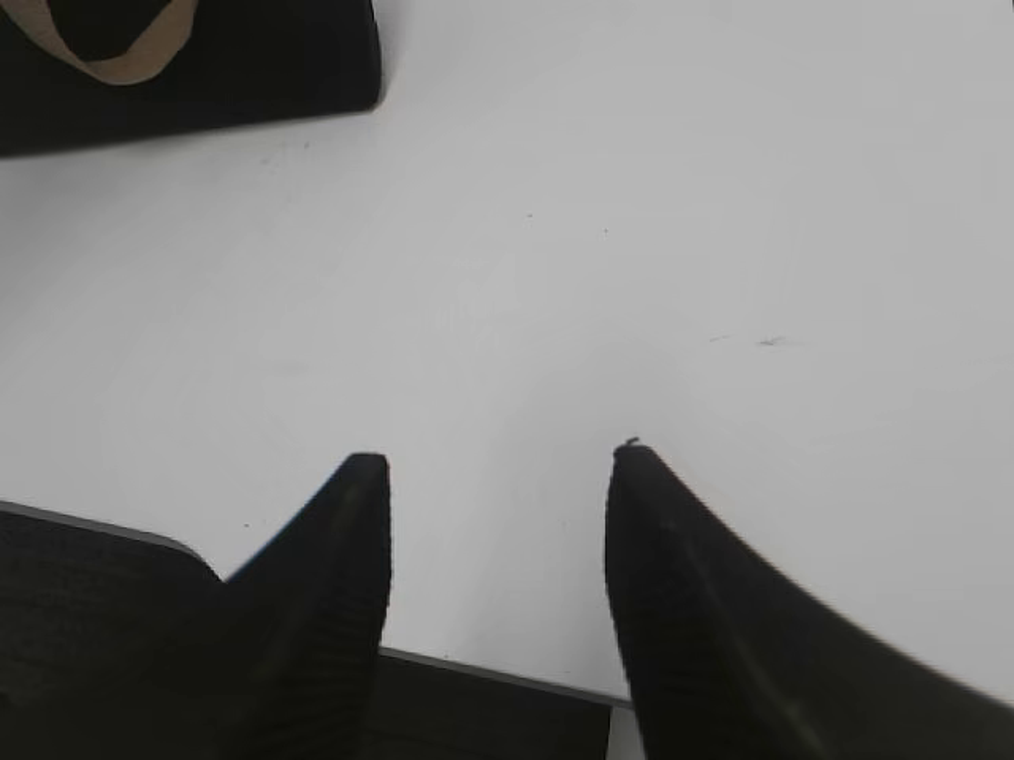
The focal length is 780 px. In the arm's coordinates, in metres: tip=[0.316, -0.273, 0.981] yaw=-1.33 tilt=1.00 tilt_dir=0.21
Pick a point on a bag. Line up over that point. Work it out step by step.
Bag: at (240, 72)
Going straight down, the gripper lands at: (474, 721)
Gap right in the image ≈ -0.133 m
Gap up in the image ≈ 0.329 m
Image right, in the arm's axes = (cos(yaw), sin(yaw)) = (cos(-1.33), sin(-1.33)) = (0.238, -0.971)
Image up, in the arm's axes = (-sin(yaw), cos(yaw)) = (0.971, 0.238)
Move = gap right · image right + gap up · image up = -0.133 · (0.238, -0.971) + 0.329 · (0.971, 0.238) = (0.288, 0.207) m
Goal = tip + move = (0.316, -0.273) + (0.288, 0.207) = (0.604, -0.066) m
Distance to move = √(0.288² + 0.207²) = 0.355 m
Already lined up (within 0.02 m)? 0.355 ≥ 0.02, so no
